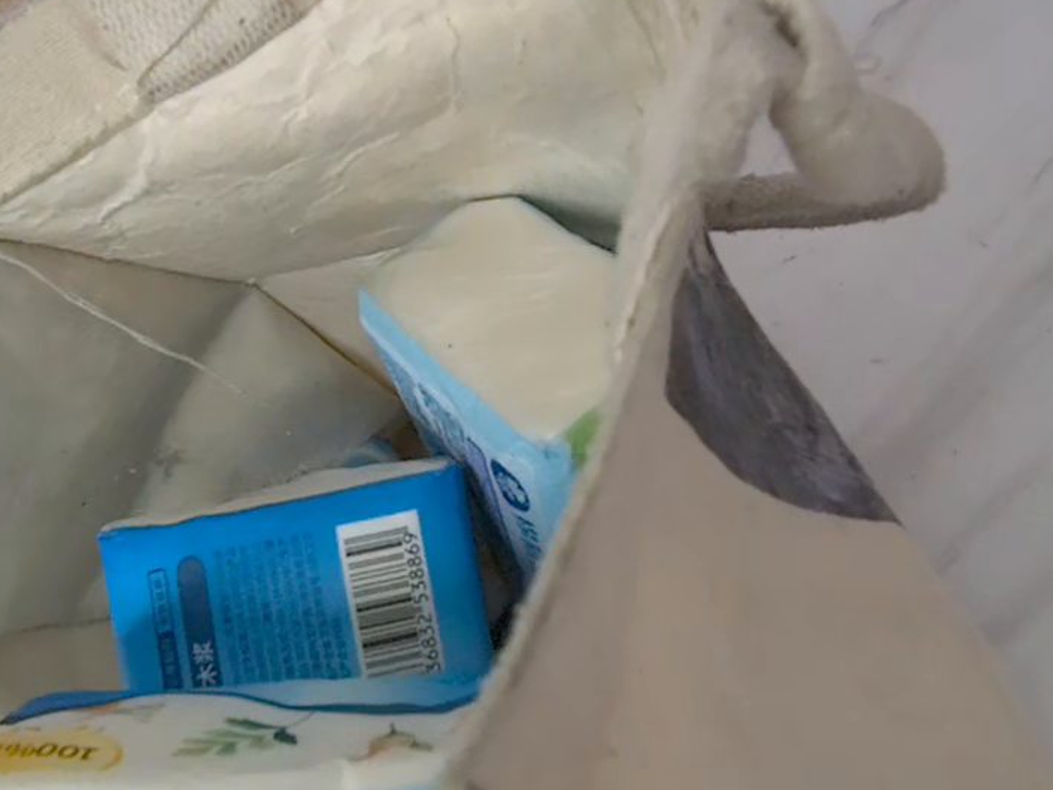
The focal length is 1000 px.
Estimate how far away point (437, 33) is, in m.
0.208
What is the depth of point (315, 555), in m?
0.236
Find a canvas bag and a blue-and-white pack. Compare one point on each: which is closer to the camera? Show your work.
Canvas bag: at (457, 2), depth ≈ 20.2 cm
Blue-and-white pack: at (307, 592), depth ≈ 23.6 cm
Depths: 20.2 < 23.6
Closer to the camera: canvas bag
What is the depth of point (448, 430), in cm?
24.6
